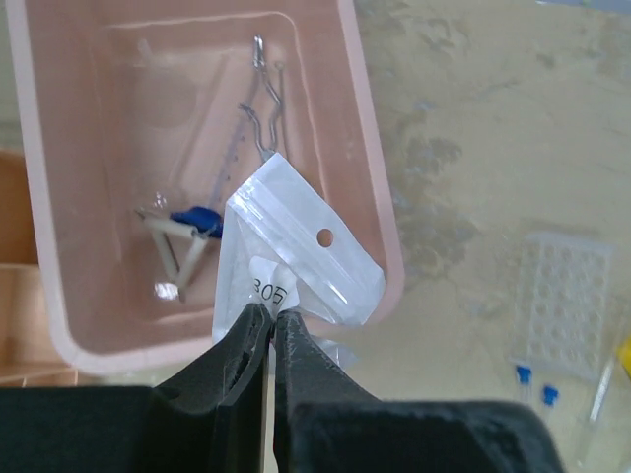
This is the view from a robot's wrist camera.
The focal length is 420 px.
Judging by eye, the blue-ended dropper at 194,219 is 0.349 metres from the camera.
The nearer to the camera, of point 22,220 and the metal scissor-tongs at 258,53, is point 22,220.
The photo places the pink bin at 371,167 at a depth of 0.274 metres.
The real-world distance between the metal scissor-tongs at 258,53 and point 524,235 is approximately 0.328 metres.
